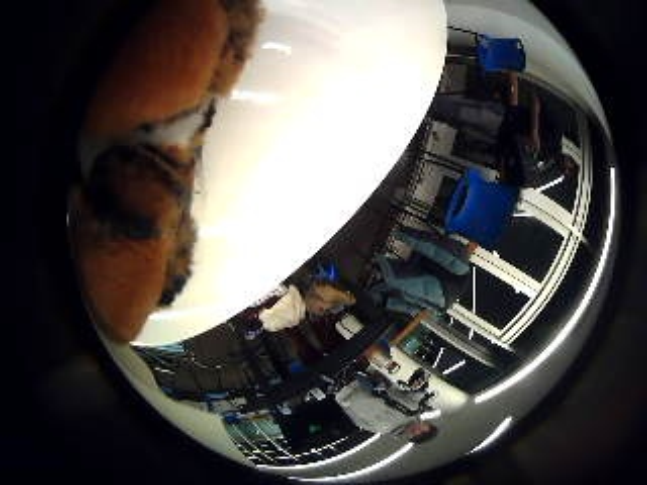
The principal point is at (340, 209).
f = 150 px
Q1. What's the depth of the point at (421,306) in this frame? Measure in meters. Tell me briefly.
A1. Estimated at 0.960 meters.

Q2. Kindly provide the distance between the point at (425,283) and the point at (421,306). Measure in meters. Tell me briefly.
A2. Roughly 0.283 meters in a straight line.

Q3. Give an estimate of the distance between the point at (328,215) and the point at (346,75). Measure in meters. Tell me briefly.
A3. Around 0.117 meters.

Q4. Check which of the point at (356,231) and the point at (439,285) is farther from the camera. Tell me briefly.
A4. The more distant is the point at (356,231).

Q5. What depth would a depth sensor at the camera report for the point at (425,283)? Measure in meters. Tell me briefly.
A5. 0.872 meters, roughly.

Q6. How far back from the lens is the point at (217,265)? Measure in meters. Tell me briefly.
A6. Looks like 0.082 meters.

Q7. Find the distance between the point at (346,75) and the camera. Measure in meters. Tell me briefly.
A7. Approximately 0.090 meters.

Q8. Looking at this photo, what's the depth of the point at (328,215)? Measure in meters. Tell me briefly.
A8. 0.137 meters or so.

